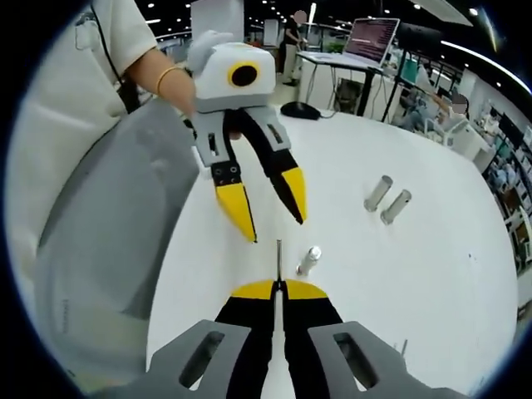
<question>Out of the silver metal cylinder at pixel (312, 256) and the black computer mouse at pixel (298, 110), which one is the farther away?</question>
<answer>Probably the black computer mouse.</answer>
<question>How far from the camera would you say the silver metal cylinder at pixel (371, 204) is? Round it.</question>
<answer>The camera is 25 cm from the silver metal cylinder at pixel (371, 204).</answer>
